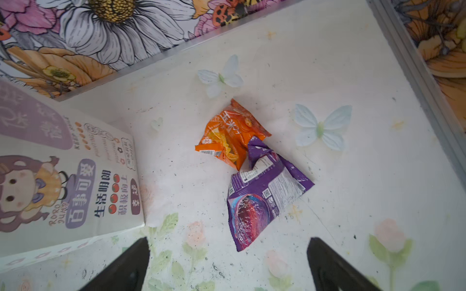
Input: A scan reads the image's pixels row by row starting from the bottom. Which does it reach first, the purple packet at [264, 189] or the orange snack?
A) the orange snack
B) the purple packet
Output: B)
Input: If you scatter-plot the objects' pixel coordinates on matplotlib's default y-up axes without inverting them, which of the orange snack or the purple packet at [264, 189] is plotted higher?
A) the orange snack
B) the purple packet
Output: B)
